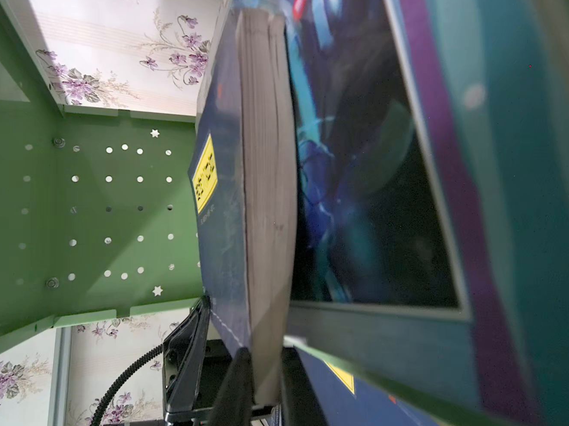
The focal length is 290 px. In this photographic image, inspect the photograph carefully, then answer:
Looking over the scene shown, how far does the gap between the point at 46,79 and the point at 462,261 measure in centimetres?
31.0

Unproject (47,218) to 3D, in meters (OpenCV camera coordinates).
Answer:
(-0.227, 0.005, 0.262)

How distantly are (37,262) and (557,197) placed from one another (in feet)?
1.118

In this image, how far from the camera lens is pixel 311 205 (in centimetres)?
9.8

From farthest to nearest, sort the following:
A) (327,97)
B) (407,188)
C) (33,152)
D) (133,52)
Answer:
(133,52)
(33,152)
(327,97)
(407,188)

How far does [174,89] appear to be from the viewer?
0.469m

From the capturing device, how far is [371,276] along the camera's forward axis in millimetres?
74

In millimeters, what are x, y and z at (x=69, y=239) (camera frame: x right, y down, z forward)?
(-208, 24, 268)

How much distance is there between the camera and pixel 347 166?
3.14 inches

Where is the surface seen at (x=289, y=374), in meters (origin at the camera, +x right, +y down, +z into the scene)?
(0.001, 0.041, 0.082)

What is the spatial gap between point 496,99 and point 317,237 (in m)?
0.058

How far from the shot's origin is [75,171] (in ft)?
0.914

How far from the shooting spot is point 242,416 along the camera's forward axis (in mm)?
67

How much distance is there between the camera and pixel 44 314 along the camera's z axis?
0.813ft

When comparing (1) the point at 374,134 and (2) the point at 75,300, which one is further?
(2) the point at 75,300

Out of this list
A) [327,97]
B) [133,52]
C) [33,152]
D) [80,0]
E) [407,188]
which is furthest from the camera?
[133,52]

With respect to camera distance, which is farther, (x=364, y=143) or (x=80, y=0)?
(x=80, y=0)

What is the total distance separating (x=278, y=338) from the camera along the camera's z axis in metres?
0.099

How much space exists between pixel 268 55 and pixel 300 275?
7.7 centimetres

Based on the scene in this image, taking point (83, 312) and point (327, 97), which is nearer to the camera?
point (327, 97)

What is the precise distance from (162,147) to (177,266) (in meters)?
0.127

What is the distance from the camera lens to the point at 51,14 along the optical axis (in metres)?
0.335

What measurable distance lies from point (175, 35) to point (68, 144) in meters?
0.209
